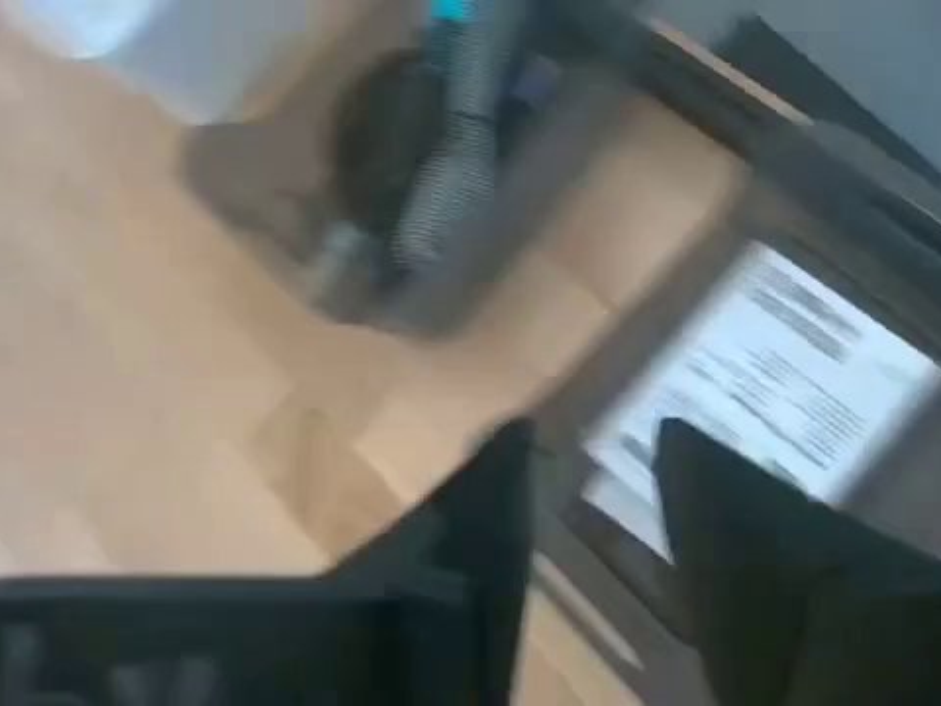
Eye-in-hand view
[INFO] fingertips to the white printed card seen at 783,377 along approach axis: 11.6 cm
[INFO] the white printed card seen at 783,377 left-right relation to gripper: right
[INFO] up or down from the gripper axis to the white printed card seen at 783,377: down
